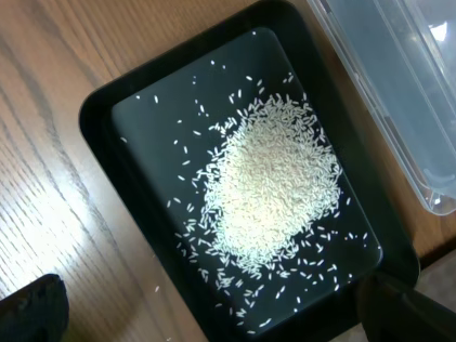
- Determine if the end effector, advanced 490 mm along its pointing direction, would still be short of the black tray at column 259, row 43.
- No
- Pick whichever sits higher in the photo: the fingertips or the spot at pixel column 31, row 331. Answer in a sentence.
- In the photo, the fingertips appear higher than the spot at pixel column 31, row 331.
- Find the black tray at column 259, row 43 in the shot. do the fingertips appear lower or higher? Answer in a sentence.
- In the shot, the fingertips appear lower than the black tray at column 259, row 43.
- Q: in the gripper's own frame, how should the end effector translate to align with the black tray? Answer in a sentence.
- Shift it 42 mm right and 35 mm up.
